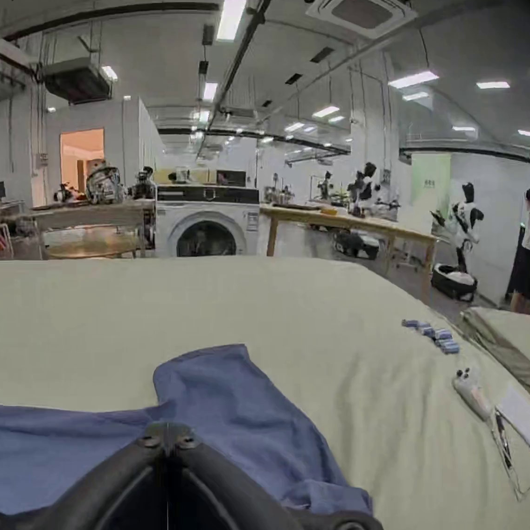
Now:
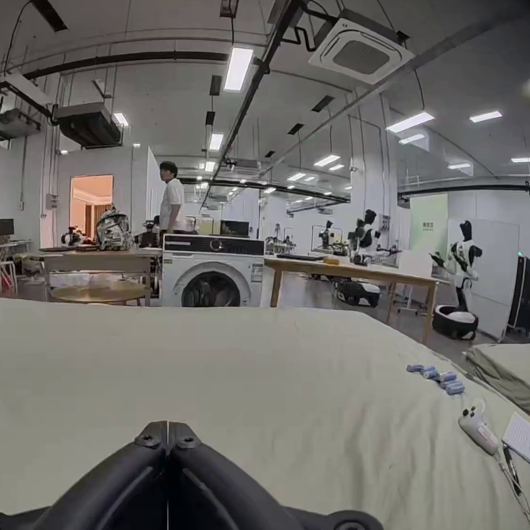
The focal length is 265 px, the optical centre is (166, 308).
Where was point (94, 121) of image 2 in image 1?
[81, 77]
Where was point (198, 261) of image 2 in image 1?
[193, 211]
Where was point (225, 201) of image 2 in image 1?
[220, 151]
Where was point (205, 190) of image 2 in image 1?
[200, 140]
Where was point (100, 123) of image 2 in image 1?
[87, 78]
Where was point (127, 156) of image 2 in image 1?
[117, 108]
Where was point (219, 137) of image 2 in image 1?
[213, 87]
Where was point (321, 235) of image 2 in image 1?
[320, 186]
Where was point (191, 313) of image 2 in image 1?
[186, 264]
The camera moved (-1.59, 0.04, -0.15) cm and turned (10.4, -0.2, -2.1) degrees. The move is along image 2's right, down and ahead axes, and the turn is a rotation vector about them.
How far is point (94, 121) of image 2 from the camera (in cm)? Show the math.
Match in image 1: (81, 77)
Lens distortion: too large to triangulate
Estimated depth ≈ 439.3 cm
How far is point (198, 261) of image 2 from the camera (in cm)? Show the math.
Match in image 1: (193, 211)
Lens distortion: small
With the camera's turn undone = (193, 211) rotated by (-10.4, 0.2, 2.1) degrees = (195, 264)
Disparity in x = 195 - 198 = -3 px, too small to triangulate
Estimated depth ≈ 145.6 cm
